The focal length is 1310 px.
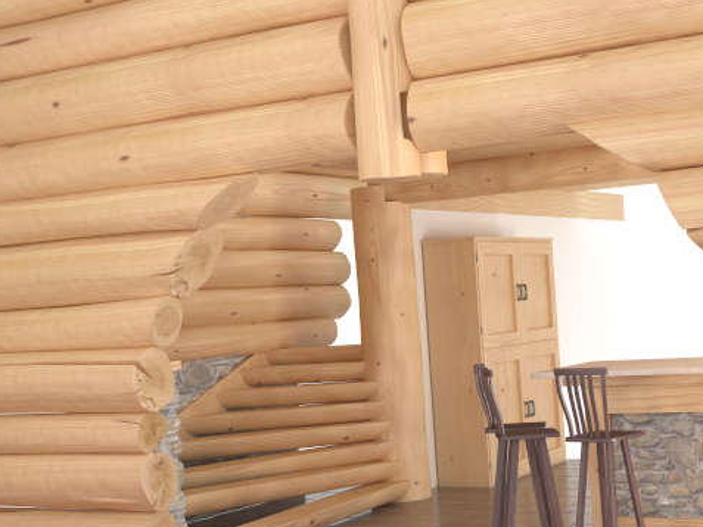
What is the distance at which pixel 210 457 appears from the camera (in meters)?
11.3

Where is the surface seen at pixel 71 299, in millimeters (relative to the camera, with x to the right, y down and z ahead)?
(-2044, 268, 9737)

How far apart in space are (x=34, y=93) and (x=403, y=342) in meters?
4.10

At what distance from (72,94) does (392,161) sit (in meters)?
2.72

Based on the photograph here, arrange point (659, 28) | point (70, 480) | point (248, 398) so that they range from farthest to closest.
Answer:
1. point (248, 398)
2. point (70, 480)
3. point (659, 28)

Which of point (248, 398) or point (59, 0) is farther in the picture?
point (248, 398)

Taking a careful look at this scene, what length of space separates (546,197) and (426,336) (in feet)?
11.1

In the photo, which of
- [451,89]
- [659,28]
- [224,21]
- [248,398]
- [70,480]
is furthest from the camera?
[248,398]

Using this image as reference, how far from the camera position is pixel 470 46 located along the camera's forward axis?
25.6 feet

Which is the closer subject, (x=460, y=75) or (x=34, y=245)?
(x=460, y=75)

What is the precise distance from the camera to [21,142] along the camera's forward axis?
9984 millimetres

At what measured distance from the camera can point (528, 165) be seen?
11.2 meters

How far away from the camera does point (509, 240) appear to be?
1307 cm

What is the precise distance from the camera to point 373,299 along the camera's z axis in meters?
12.0

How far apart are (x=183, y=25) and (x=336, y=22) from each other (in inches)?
50.0

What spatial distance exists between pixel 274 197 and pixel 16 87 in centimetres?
340

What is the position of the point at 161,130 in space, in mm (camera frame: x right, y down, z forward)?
(-1293, -909, 9091)

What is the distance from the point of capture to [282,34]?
853cm

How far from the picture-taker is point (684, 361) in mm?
9360

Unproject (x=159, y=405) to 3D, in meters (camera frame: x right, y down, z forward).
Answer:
(-1.35, 1.01, 9.35)

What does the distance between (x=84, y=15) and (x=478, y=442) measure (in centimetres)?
547

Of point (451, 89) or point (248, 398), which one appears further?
point (248, 398)

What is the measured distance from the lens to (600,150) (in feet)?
35.6
